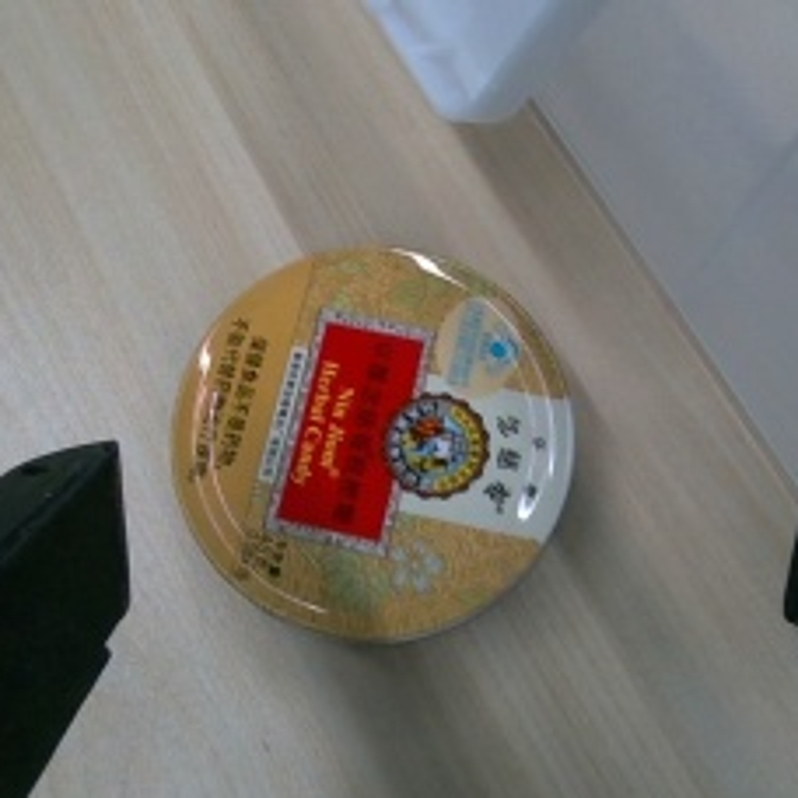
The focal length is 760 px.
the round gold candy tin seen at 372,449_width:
6.8 centimetres
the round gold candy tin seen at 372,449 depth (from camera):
13.0 centimetres
